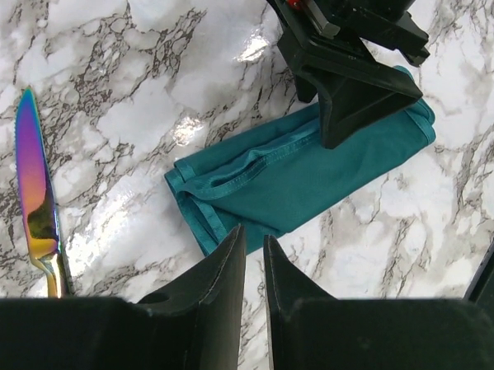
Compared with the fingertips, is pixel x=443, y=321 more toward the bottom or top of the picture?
bottom
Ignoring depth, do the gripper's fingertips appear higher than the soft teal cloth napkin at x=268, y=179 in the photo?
no
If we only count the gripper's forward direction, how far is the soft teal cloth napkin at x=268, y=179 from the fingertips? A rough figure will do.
approximately 4 inches
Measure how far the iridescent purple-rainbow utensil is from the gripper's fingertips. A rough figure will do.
approximately 6 inches
